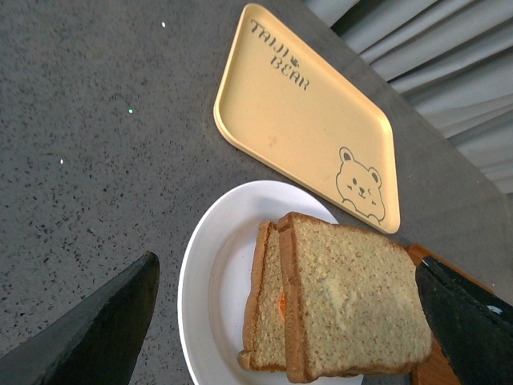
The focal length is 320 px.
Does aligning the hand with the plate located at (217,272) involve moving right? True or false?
false
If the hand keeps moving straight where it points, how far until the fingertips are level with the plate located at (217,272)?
11 cm
